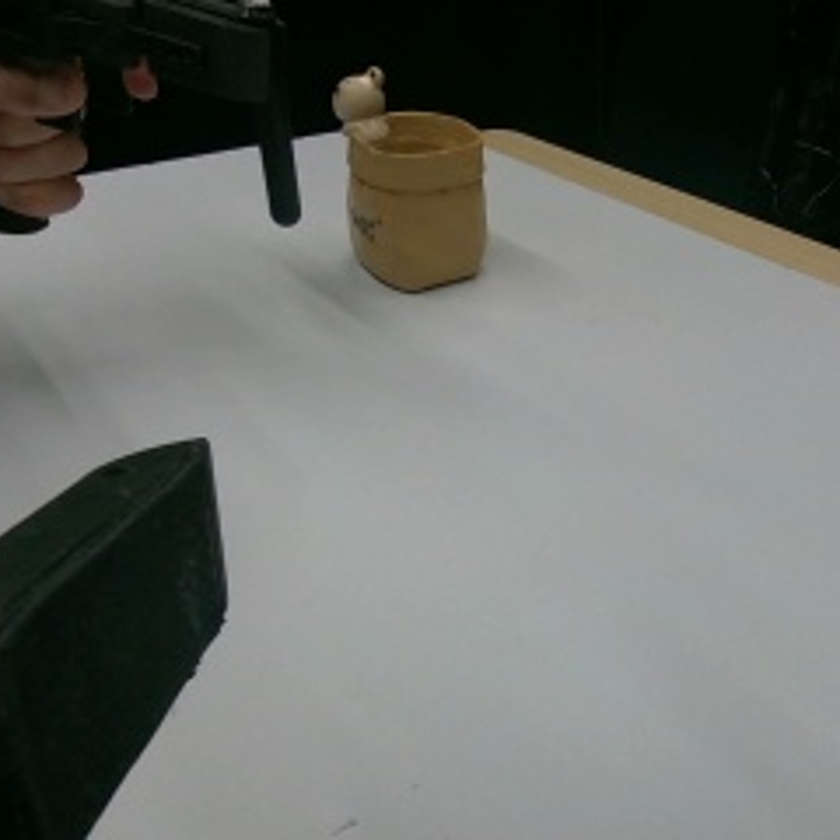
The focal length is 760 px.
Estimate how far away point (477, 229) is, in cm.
41.7
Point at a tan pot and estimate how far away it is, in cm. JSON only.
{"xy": [418, 225], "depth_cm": 39.7}
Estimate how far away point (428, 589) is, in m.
0.248
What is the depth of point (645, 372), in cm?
36.0
